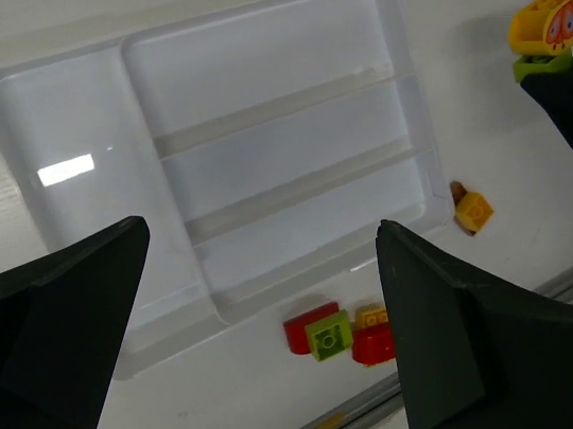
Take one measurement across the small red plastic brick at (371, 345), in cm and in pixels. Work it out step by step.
Actual size ≈ 3.7 cm
Endpoints: (368, 328), (376, 363)
Size in pixels = sqrt((376 - 368)^2 + (363 - 328)^2) = 36 px
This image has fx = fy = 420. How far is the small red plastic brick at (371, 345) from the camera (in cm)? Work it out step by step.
Depth = focal length * actual size / size in pixels = 420 * 3.7 / 36 = 43.2 cm
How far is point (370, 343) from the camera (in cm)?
43.1
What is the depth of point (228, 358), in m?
0.42
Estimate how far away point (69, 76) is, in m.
0.34
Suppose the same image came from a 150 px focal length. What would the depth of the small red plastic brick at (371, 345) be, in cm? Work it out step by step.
Depth = focal length * actual size / size in pixels = 150 * 3.7 / 36 = 15.4 cm
